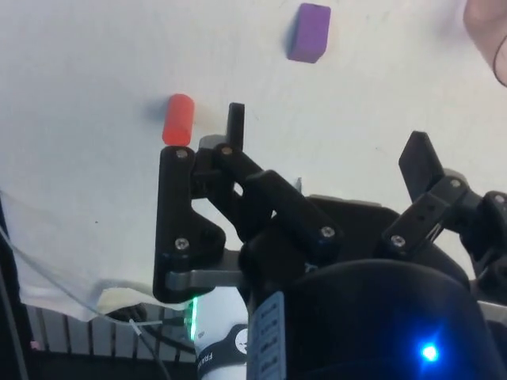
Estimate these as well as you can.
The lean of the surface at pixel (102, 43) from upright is 90 deg.
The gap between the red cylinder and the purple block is 110 mm.
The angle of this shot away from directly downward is 43 deg.
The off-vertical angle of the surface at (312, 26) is 46 deg.
